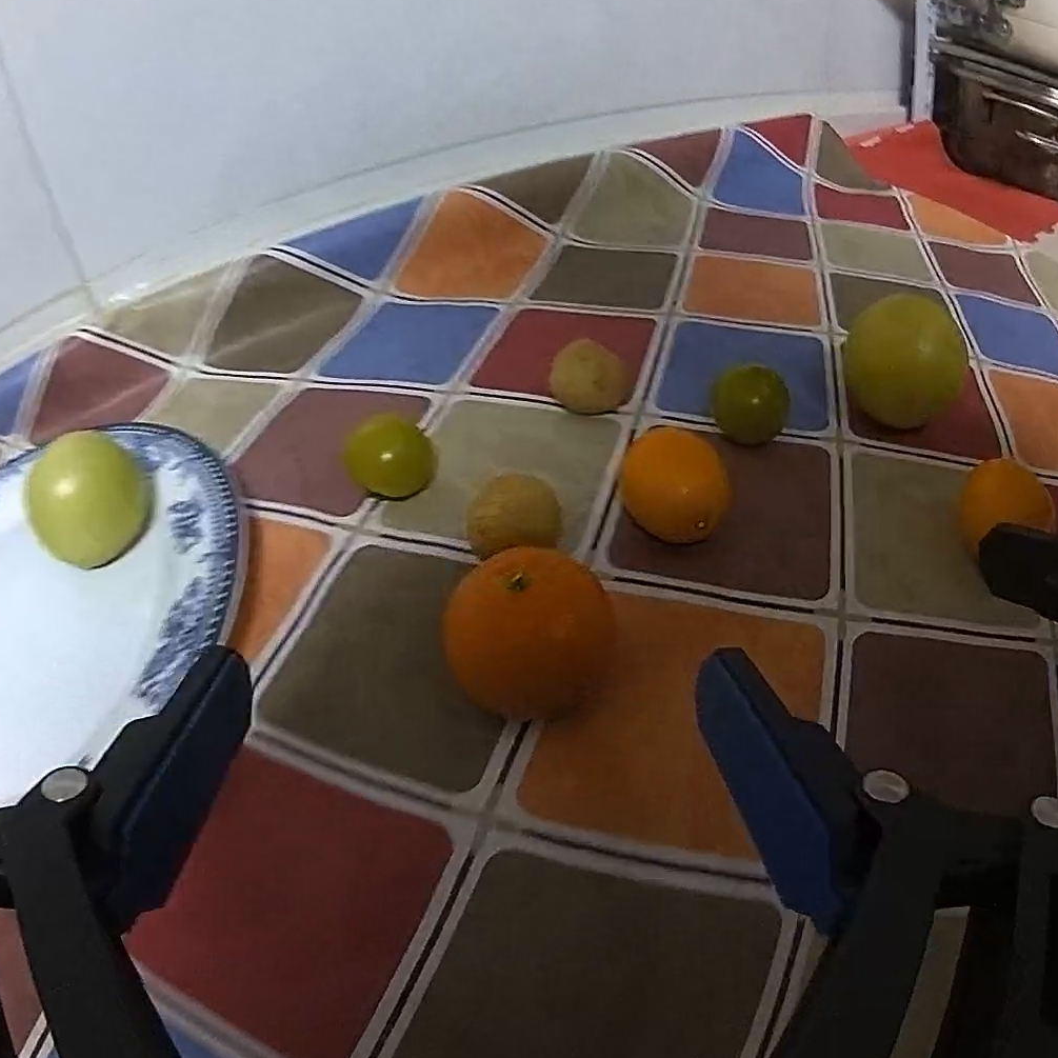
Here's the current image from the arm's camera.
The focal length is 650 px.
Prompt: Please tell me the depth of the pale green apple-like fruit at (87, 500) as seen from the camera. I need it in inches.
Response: Its depth is about 8 inches.

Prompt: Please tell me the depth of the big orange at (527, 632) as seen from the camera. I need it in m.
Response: Looks like 0.14 meters.

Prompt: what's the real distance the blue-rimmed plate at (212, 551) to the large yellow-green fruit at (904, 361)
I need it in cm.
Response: Somewhere around 24 centimeters.

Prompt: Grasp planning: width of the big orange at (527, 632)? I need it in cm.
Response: Maybe 4 centimeters.

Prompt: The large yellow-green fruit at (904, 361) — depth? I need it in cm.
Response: Looks like 18 centimeters.

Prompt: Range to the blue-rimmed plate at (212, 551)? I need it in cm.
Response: About 19 centimeters.

